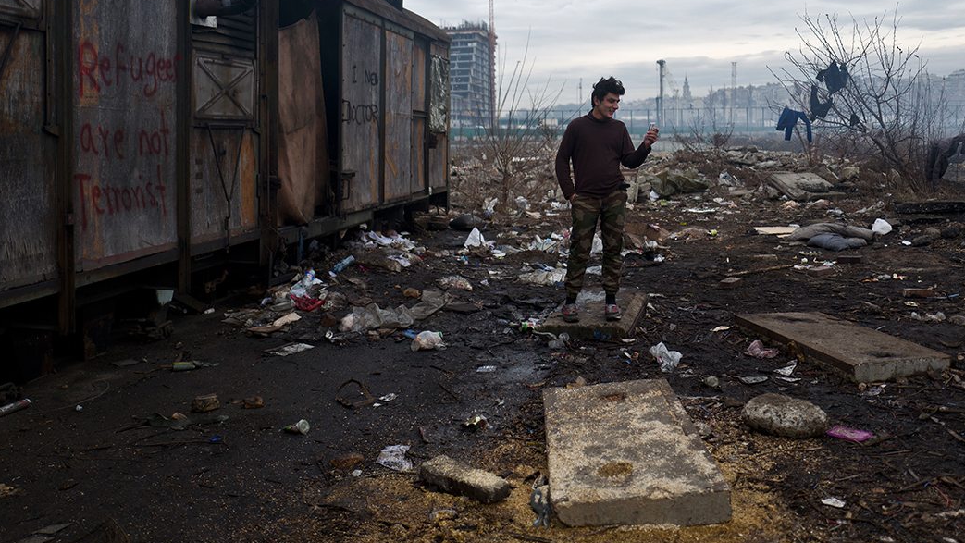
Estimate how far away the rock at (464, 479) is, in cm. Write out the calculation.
Endpoints: (421, 464), (506, 496)
Real size ≈ 37.2 cm
Size in pixels = √((506 - 421)² + (496 - 464)²) = 91 px
Focal length ≈ 680 px
Distance from the camera = focal length × real size / size in pixels = 680 × 37.2 / 91 = 278.0 cm
